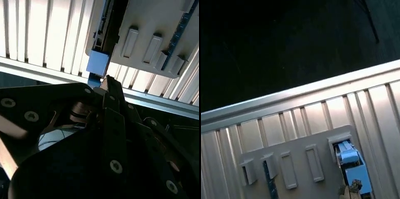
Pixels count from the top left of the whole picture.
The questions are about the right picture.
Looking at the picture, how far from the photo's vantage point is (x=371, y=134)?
0.343 metres

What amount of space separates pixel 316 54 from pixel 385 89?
33.27 inches

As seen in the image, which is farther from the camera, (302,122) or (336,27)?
(336,27)

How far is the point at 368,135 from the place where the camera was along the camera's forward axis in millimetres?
344

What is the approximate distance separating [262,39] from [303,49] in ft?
0.840

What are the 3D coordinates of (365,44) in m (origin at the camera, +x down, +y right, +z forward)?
(-0.315, 0.373, 1.113)

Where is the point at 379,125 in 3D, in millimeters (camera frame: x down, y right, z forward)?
(46, 138, 342)

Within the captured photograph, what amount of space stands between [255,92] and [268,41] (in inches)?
12.03

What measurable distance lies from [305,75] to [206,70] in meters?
0.592

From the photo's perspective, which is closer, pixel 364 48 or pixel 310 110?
pixel 310 110

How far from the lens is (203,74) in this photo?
126.7cm

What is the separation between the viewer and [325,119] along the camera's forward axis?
0.357 meters

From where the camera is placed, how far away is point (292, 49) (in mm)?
1184

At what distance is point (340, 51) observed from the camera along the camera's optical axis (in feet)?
3.717

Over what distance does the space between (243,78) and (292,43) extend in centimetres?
34.7

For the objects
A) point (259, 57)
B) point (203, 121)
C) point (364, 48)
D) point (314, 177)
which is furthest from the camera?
point (259, 57)

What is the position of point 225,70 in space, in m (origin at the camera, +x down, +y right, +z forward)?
(-0.169, -0.434, 1.245)

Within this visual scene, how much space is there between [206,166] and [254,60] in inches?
35.95

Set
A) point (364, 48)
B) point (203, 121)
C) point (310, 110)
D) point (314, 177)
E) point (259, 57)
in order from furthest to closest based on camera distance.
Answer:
point (259, 57)
point (364, 48)
point (203, 121)
point (310, 110)
point (314, 177)

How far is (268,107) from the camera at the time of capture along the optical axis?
1.236 ft

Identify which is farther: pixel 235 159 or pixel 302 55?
pixel 302 55

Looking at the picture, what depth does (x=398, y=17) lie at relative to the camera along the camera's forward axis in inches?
43.34

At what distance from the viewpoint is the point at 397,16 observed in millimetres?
1103
